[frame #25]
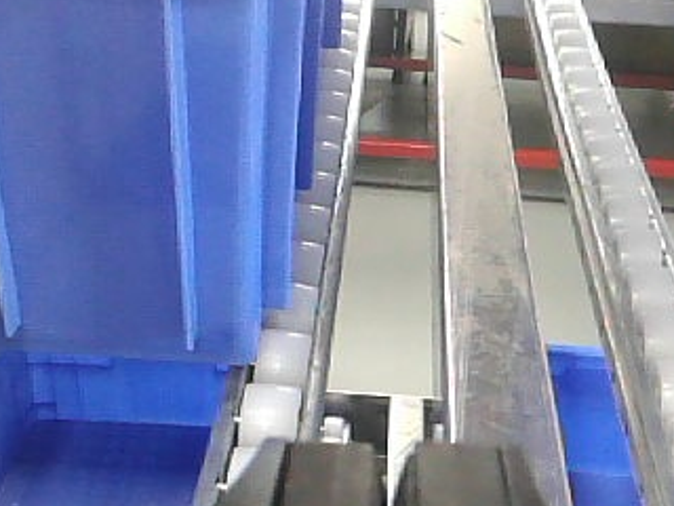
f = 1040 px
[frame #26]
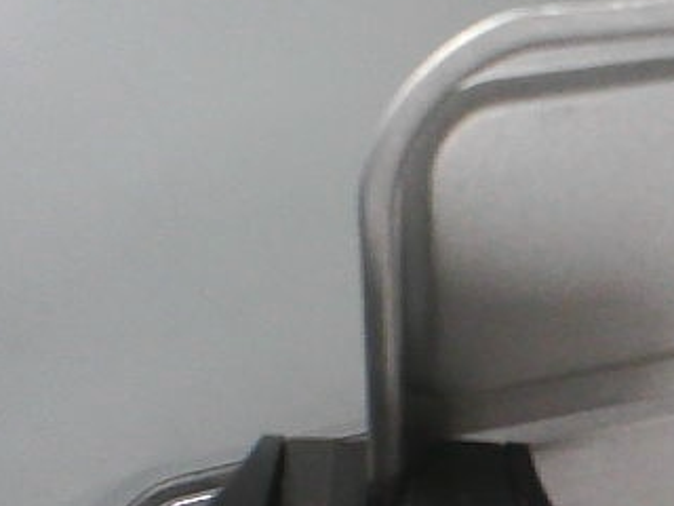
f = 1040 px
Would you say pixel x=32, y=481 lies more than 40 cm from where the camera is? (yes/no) Yes
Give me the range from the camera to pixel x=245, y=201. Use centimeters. Approx. 98.0 cm
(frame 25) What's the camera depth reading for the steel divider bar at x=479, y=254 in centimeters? Approx. 45.0 cm
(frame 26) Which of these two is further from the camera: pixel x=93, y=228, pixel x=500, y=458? Pixel x=93, y=228
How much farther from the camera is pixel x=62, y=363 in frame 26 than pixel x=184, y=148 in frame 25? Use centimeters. 61.7 cm
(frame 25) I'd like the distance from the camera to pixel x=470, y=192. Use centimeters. Approx. 50.3 cm
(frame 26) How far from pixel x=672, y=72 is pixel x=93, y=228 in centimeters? Approx. 86.9 cm
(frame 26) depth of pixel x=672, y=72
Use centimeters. Approx. 12.3 cm
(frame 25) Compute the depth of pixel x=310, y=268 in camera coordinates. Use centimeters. Approx. 49.2 cm
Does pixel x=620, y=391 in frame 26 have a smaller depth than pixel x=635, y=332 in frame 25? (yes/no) Yes
